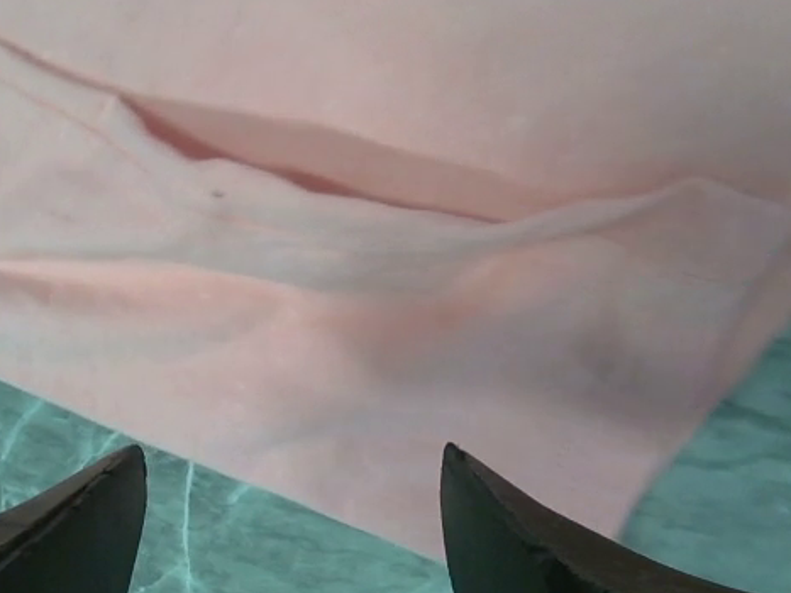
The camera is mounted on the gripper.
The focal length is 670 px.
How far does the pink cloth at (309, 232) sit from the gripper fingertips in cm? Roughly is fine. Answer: 8
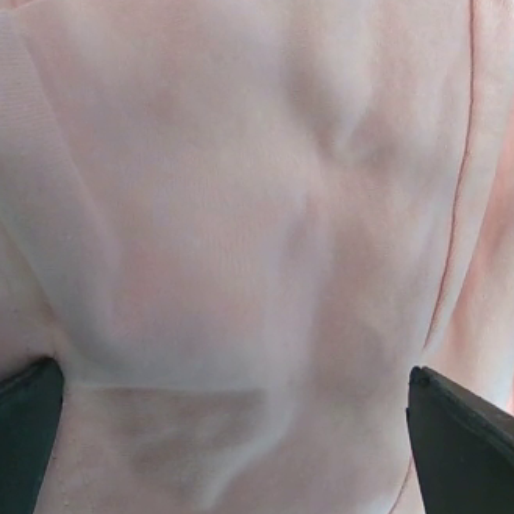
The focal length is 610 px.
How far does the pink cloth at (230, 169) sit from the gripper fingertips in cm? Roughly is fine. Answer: 5
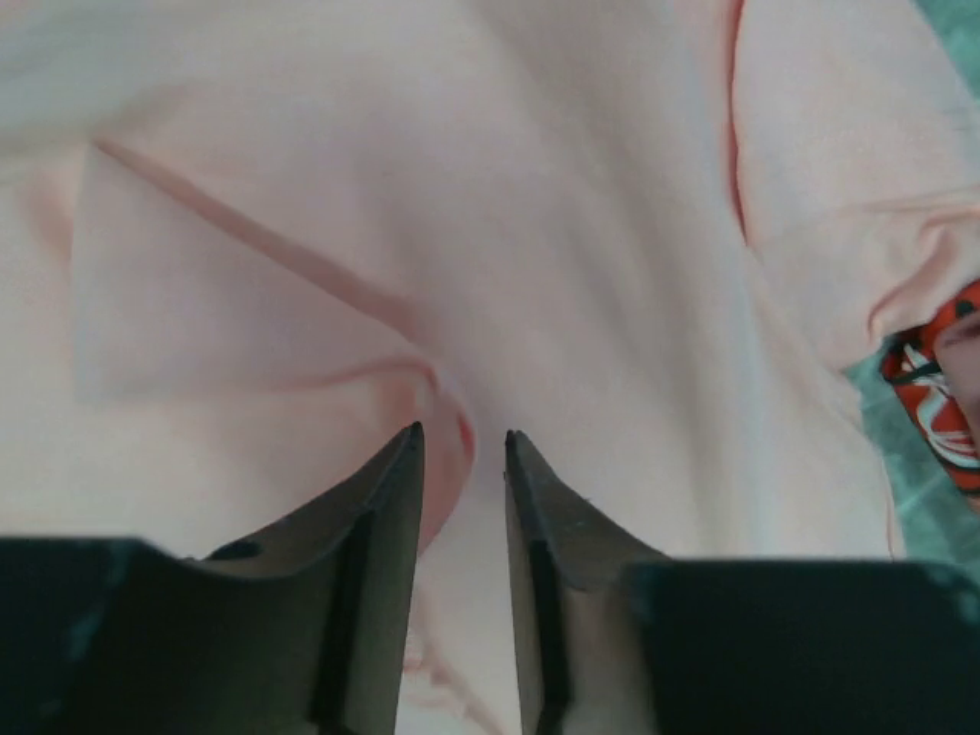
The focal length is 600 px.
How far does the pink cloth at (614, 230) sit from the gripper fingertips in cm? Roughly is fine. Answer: 9
